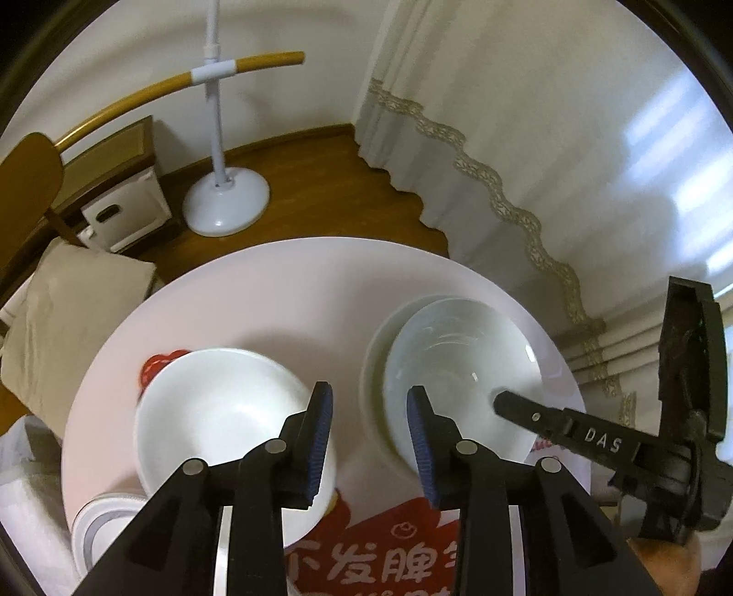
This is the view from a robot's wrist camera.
What's the spatial distance between the white bowl at pixel (220, 413) and the round worktop at pixel (275, 294)? Measure in mm. No need to be exact. Leave out the unit.
96
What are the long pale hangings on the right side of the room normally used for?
They are curtains, used to cover a window and block light or give privacy.
How far apart, point to point, are the point at (482, 149) and the point at (599, 361)? Measure in mm. No need to be exact. Leave out the unit.
744
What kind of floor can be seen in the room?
The room has a brown wooden floor.
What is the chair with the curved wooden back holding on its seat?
A beige cushion
In this picture, how far from the camera is the round worktop at pixel (275, 294)? Measure in mm. No need to be exact. Leave out the unit.
208
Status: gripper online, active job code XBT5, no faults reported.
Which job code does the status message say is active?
XBT5
